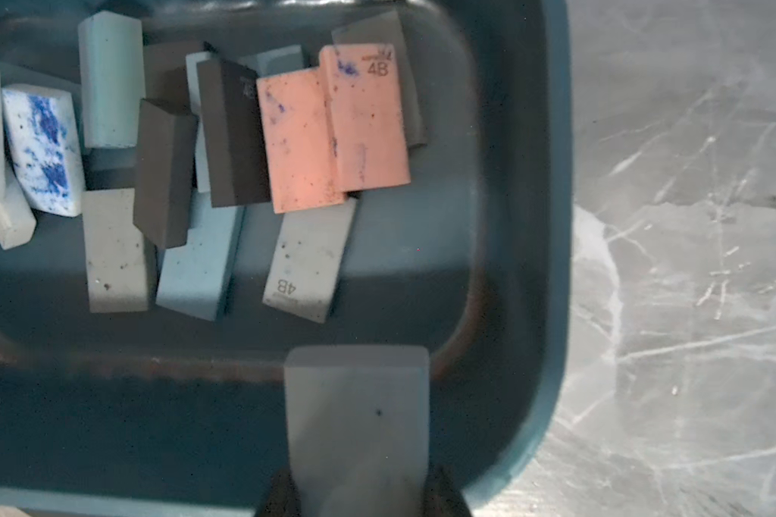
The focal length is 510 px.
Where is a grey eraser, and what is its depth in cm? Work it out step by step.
Position in the image: (357, 431)
Opposite edges: (295, 485), (425, 485)
Span in pixels = 425 - 295 = 130 px
True span ≈ 2.2 cm
Depth = focal length × true span / span in pixels = 510 × 2.2 / 130 = 8.6 cm
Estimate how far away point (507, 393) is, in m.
0.14
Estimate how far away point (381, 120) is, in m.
0.17
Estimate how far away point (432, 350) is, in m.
0.19
